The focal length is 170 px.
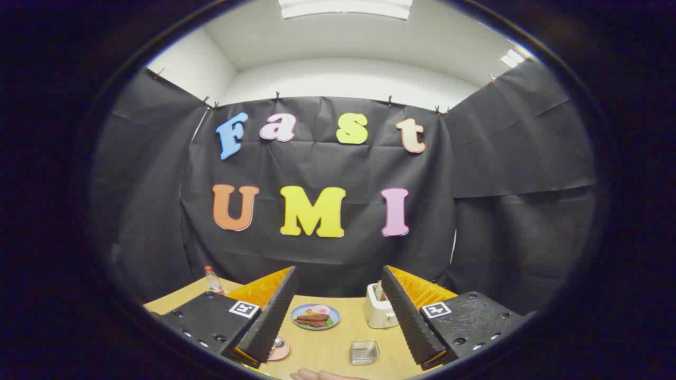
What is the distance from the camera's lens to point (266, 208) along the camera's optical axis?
854mm

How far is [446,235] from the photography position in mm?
852

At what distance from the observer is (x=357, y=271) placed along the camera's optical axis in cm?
84.1

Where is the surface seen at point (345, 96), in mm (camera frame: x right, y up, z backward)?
(16, 788, -1027)

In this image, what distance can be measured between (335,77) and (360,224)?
1281 mm

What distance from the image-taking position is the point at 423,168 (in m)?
0.92

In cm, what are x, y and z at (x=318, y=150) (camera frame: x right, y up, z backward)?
(-13.9, 27.9, -92.8)

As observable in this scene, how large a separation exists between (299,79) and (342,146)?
0.85 meters

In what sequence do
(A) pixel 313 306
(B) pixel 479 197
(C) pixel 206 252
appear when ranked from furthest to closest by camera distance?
(C) pixel 206 252 → (B) pixel 479 197 → (A) pixel 313 306

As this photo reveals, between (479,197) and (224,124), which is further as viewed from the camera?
(224,124)

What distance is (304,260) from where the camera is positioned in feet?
2.71

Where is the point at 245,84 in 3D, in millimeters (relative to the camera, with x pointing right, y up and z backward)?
(-895, 1143, -1031)

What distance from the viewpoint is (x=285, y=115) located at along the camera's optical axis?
953 mm

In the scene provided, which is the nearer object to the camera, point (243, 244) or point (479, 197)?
point (479, 197)

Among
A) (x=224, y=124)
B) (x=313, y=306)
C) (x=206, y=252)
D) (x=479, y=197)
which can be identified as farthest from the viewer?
(x=224, y=124)

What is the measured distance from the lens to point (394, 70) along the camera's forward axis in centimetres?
109.4

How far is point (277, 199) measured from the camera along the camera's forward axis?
2.852ft

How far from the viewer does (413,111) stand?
1.01 m

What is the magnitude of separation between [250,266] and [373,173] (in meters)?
0.94

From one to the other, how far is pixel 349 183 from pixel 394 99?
83.4cm

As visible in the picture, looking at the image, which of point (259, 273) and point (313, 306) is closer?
point (313, 306)

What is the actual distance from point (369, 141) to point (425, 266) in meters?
0.94

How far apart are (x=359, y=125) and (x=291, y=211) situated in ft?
2.34
